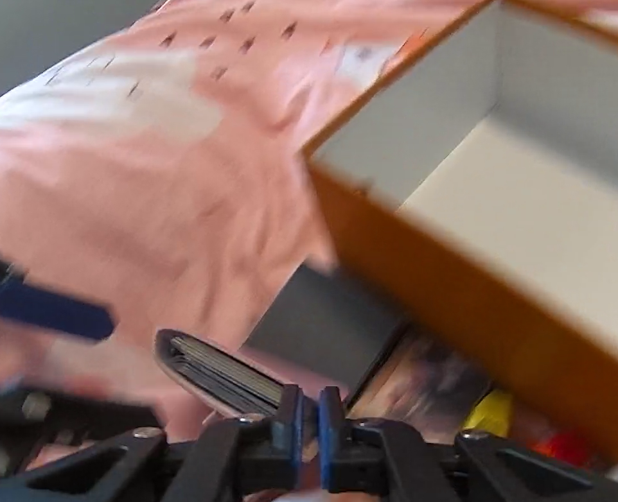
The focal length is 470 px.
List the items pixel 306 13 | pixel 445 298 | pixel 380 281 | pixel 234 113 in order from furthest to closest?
1. pixel 306 13
2. pixel 234 113
3. pixel 380 281
4. pixel 445 298

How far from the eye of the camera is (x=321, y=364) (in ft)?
0.837

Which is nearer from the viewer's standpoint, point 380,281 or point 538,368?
point 538,368

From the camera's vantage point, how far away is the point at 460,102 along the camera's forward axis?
1.085ft

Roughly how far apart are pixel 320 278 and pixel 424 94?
13.3 centimetres

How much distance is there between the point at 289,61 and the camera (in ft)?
1.396

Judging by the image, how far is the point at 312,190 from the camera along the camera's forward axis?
0.816 ft

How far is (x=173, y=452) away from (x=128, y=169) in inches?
9.86

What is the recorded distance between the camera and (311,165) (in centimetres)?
22.8

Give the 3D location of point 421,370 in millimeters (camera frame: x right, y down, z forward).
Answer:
(62, 65, 255)

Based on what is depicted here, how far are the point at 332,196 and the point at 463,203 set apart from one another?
0.137m

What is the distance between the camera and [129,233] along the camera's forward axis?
28.5 centimetres

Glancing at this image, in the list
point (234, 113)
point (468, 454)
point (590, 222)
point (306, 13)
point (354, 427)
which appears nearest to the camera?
point (468, 454)

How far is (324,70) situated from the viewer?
15.83 inches

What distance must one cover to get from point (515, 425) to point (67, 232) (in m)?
0.278

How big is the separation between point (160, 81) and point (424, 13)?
0.869 ft

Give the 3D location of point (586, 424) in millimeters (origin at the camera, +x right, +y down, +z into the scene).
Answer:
(135, 82, 195)

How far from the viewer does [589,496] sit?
0.057m

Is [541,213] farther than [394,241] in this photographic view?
Yes

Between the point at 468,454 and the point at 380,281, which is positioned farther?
the point at 380,281

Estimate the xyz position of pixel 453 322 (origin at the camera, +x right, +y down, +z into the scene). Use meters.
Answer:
(0.073, 0.035, 0.233)

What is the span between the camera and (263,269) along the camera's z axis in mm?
322

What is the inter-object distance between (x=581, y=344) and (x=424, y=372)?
0.353 ft
